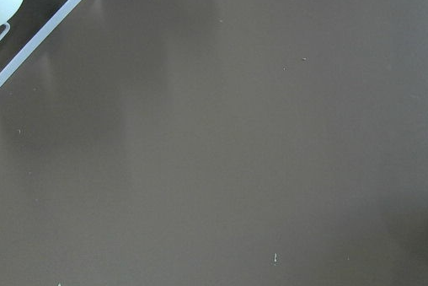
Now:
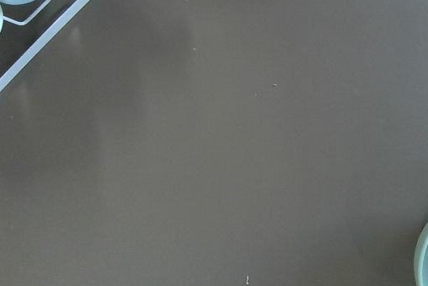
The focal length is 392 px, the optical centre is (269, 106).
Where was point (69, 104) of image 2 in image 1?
[92, 76]
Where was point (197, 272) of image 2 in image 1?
[224, 249]
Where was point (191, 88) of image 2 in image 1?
[218, 61]
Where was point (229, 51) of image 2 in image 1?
[257, 23]
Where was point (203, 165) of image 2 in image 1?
[230, 141]
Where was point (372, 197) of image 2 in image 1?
[405, 176]
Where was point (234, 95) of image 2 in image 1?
[262, 69]
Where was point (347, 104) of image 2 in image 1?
[380, 79]
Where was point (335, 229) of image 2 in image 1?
[366, 208]
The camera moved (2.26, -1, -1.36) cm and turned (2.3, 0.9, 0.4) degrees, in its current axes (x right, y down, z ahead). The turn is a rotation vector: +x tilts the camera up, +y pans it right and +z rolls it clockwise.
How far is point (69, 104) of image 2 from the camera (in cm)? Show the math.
Match in image 1: (92, 76)
Lens distortion: small
Corrected for the turn = (92, 76) rotated by (-2.3, -0.9, -0.4) degrees = (85, 93)
Disparity in x = 85 - 69 = 16 px
Pixels from centre = 85 - 269 = -184 px
Depth = (focal length × move right - pixels from centre × move ahead) / disparity = (392 × 2.26 - (-184) × (-1.36)) / 16 = (885.92 - 250.24) / 16 = 635.68 / 16 = 39.7 cm
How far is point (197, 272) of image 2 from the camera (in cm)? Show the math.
Match in image 1: (224, 249)
Lens distortion: small
Corrected for the turn = (224, 249) rotated by (-2.3, -0.9, -0.4) degrees = (218, 268)
Disparity in x = 218 - 197 = 21 px
Pixels from centre = 218 - 269 = -51 px
Depth = (focal length × move right - pixels from centre × move ahead) / disparity = (392 × 2.26 - (-51) × (-1.36)) / 21 = (885.92 - 69.36) / 21 = 816.56 / 21 = 38.9 cm
